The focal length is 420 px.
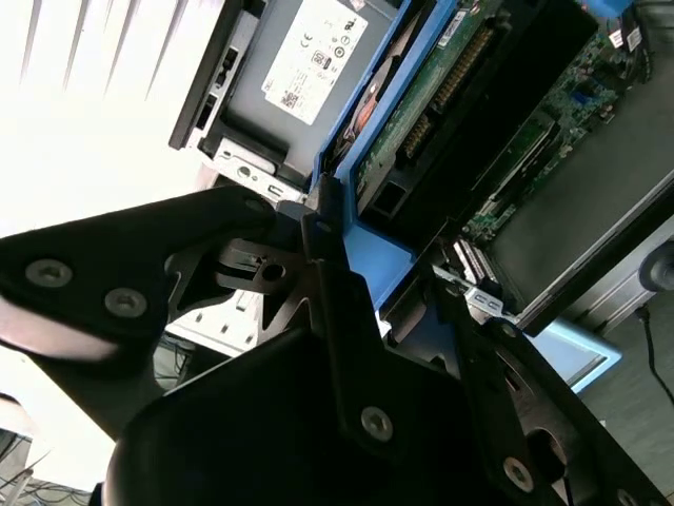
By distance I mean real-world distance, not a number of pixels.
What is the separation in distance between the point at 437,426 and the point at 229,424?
3.8 cm

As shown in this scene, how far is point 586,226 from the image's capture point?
1.230 feet

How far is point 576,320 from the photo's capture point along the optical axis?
0.607m

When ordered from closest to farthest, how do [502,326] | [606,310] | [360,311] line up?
[360,311] < [502,326] < [606,310]

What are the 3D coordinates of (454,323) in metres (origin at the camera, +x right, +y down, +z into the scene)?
(0.030, 0.019, 0.107)

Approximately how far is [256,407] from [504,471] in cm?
4.3

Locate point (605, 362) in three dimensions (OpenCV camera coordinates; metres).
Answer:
(0.399, 0.165, 0.612)

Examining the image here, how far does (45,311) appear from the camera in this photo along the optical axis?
0.061 m

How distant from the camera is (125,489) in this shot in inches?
1.96

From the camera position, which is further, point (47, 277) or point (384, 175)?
point (384, 175)

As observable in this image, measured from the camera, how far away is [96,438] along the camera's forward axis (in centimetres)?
6.2

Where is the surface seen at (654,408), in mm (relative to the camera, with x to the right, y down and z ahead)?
(1555, 770, 2011)

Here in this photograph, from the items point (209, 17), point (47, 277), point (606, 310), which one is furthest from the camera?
point (606, 310)

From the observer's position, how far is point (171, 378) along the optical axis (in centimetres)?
159.8

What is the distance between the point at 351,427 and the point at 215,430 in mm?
20

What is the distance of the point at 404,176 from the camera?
0.410 feet

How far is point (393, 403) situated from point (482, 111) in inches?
3.23

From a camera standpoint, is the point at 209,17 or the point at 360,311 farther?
the point at 209,17

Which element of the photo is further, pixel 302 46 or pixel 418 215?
pixel 302 46

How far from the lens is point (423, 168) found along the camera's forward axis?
12.2 centimetres

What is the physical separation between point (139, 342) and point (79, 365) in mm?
11

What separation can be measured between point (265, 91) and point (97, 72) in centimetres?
25.1

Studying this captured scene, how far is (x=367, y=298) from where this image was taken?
9.2 cm
